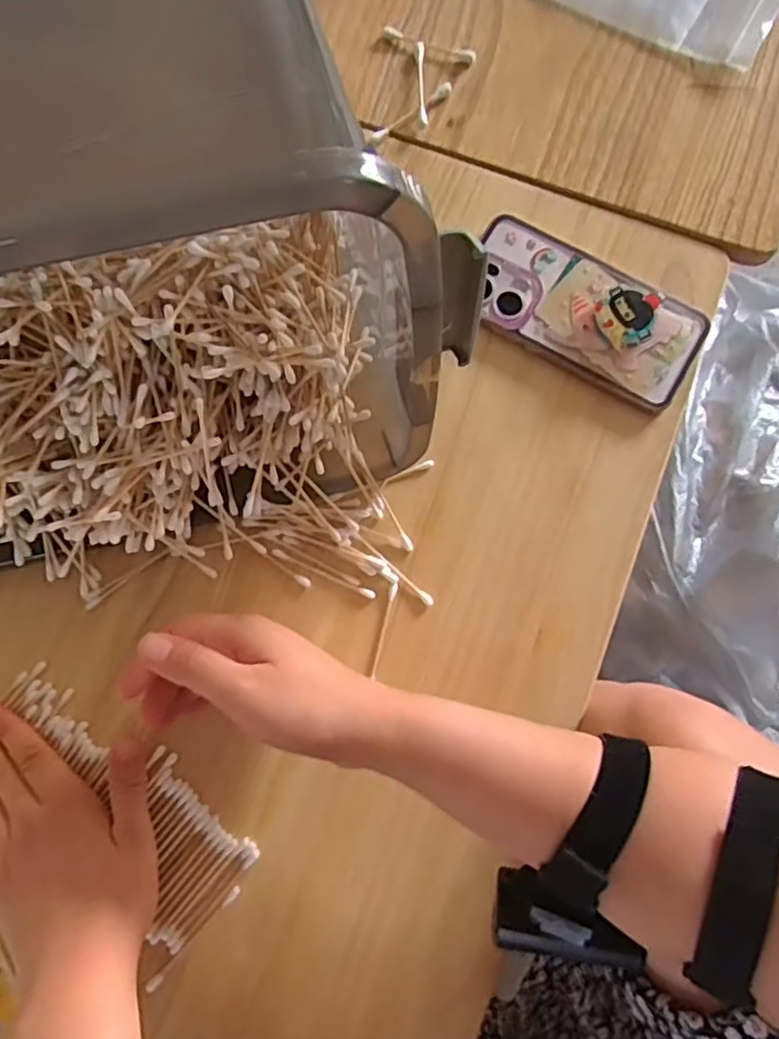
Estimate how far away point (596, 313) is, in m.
0.43
